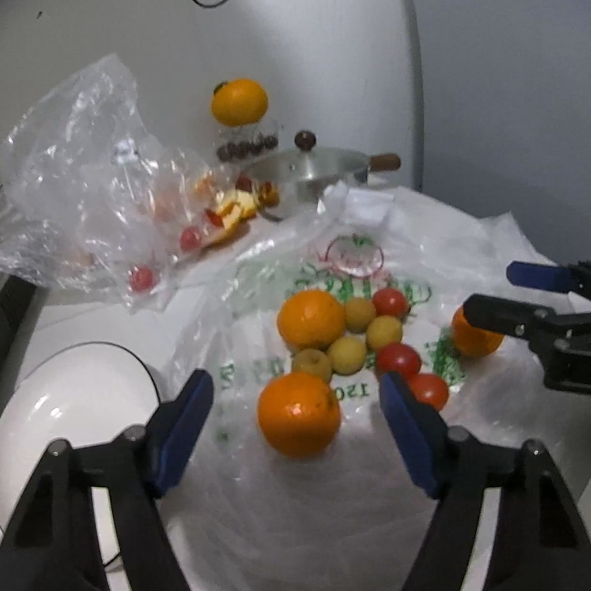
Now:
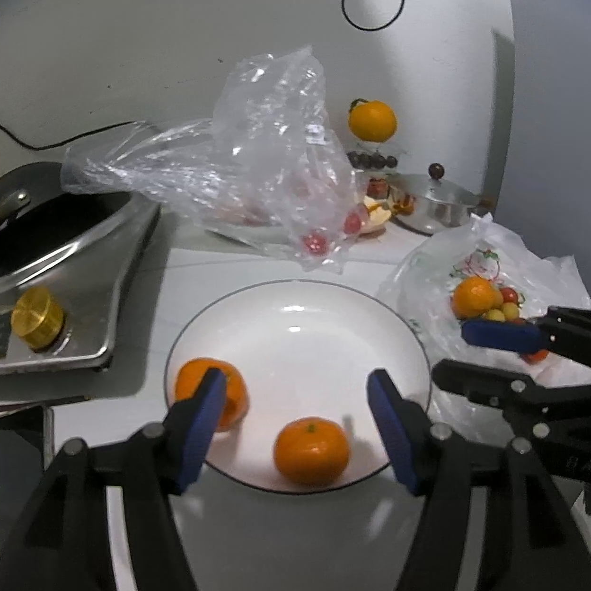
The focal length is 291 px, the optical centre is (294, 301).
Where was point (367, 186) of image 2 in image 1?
[236, 180]
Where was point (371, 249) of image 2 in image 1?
[217, 263]
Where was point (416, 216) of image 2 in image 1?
[283, 204]
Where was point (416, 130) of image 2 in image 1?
[312, 98]
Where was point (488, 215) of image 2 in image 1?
[340, 184]
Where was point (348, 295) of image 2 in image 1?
[122, 355]
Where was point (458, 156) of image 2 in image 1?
[374, 116]
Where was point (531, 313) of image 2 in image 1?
[439, 316]
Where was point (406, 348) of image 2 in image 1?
hidden
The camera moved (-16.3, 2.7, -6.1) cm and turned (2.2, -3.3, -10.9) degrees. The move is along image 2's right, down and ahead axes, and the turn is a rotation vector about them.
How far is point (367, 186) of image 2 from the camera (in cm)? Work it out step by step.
Same point in image 1: (236, 180)
Lens distortion: too large to triangulate
Depth by eye ≈ 49.1 cm
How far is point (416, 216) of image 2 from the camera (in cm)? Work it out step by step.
Same point in image 1: (283, 204)
Lens distortion: too large to triangulate
Depth by eye ≈ 41.0 cm
